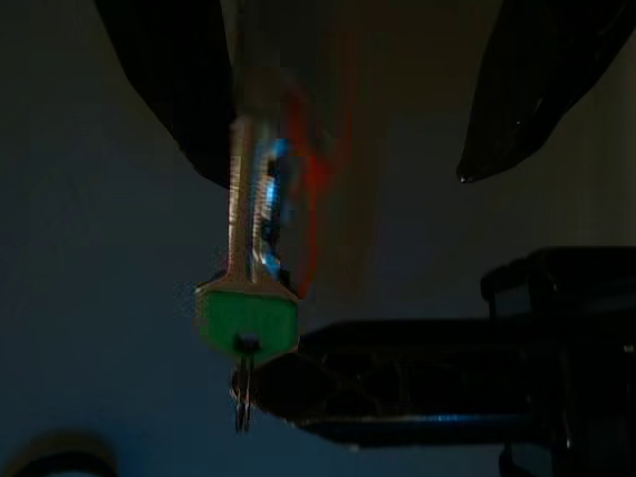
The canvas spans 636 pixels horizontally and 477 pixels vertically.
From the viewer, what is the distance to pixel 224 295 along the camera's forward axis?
8.9 centimetres

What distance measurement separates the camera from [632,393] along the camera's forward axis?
9.8cm

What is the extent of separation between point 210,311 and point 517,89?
0.074 m

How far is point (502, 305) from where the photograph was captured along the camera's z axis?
12.1cm

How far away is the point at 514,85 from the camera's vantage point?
0.084 metres

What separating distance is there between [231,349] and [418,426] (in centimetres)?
4.2

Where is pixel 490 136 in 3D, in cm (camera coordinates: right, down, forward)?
(3.7, -2.2, 9.6)

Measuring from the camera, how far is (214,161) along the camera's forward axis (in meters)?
0.086

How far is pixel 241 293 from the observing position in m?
0.090

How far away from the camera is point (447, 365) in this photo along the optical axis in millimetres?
100

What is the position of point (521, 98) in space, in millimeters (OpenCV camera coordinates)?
(38, -26, 82)

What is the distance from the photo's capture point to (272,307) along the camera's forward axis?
0.297 ft

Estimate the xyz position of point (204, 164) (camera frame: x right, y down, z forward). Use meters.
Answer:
(-0.022, -0.015, 0.087)

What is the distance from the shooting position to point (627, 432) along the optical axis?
0.316 ft
